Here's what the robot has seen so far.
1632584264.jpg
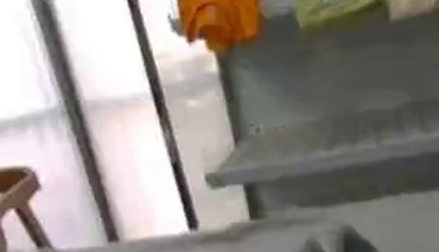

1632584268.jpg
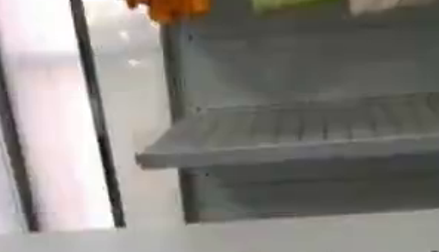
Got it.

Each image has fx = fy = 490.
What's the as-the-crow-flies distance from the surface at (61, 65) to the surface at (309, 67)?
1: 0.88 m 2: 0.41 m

1

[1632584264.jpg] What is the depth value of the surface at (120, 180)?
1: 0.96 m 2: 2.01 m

2

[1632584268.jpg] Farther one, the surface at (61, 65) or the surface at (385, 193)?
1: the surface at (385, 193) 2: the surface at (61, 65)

2

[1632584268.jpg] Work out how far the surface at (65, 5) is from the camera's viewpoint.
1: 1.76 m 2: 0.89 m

1

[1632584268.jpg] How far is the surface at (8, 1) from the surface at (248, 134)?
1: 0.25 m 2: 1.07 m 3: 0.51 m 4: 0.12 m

2

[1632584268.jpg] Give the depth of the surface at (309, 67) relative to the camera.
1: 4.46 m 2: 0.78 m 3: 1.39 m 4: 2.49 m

3

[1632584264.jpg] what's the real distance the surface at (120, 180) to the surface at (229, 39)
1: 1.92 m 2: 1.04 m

2

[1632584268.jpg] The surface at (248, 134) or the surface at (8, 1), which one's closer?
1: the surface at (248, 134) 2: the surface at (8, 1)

1

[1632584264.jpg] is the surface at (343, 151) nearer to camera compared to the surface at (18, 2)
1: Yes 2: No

1

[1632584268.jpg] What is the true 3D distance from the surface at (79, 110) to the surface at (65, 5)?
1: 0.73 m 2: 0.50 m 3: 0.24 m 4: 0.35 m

4

